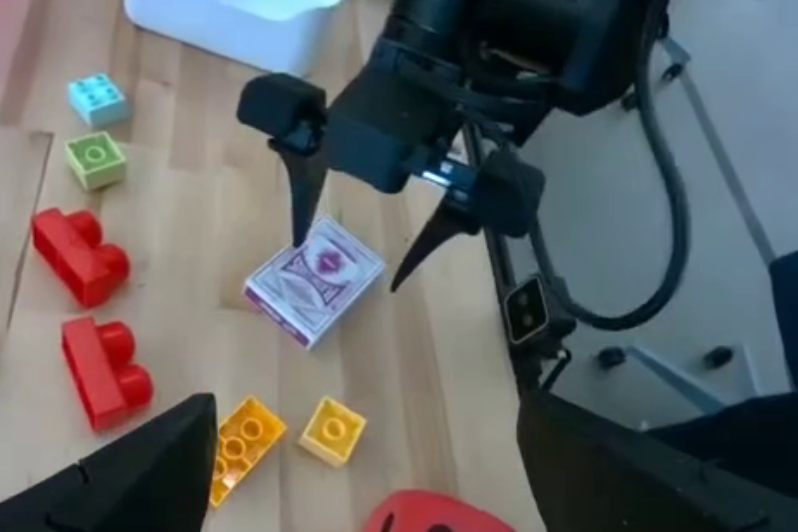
how wide the box at (306, 285) is?
Answer:
6 cm
How wide do my fingers need to spread to hold the red block at (87, 261)?
Answer:
4 cm
Can u tell how long the red block at (87, 261) is
Answer:
7 cm
From this vantage point, how far off is the box at (306, 285)?
Answer:
40 cm
